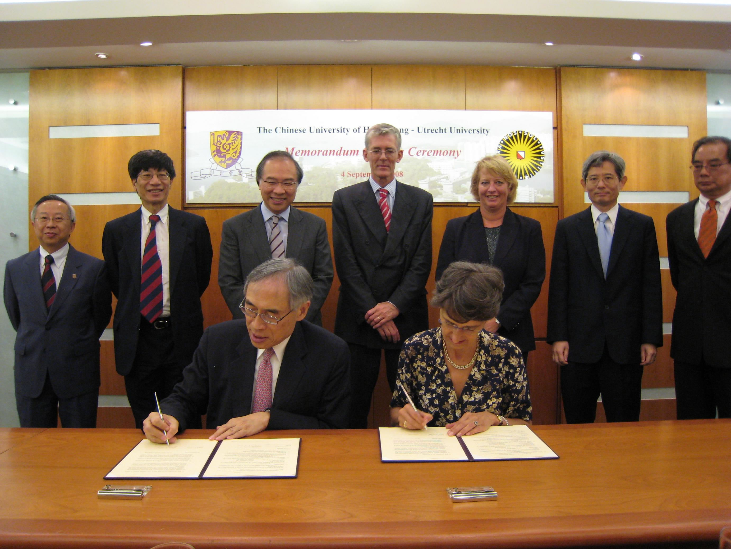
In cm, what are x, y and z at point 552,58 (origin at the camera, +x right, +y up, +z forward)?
(152, 175, 393)

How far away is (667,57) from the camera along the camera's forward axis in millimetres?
3953

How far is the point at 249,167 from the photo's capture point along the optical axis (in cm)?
397

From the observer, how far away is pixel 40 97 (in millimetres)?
4039

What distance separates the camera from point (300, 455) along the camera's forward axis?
149cm

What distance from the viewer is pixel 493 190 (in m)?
2.85

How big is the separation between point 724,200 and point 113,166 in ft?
14.0

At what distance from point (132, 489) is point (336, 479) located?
0.52 meters

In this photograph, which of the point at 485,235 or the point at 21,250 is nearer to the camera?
the point at 485,235

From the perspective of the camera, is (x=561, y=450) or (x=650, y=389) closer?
(x=561, y=450)

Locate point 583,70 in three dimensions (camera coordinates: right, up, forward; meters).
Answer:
(1.83, 1.71, 4.09)

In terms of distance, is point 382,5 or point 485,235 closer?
point 382,5

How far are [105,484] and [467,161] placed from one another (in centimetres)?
347

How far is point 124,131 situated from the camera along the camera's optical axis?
400cm

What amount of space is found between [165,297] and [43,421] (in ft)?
3.13

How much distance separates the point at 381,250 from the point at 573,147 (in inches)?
86.1

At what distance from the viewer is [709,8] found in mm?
2271

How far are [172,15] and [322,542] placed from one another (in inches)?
90.8

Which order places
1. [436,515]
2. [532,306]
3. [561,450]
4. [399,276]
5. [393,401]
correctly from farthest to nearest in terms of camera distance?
[532,306] > [399,276] > [393,401] > [561,450] > [436,515]

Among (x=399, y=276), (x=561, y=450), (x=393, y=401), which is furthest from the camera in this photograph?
(x=399, y=276)

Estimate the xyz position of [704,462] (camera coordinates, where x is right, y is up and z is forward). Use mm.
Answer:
(1006, -558, 1442)

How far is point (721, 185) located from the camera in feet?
8.60

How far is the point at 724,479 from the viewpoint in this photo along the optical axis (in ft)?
4.38
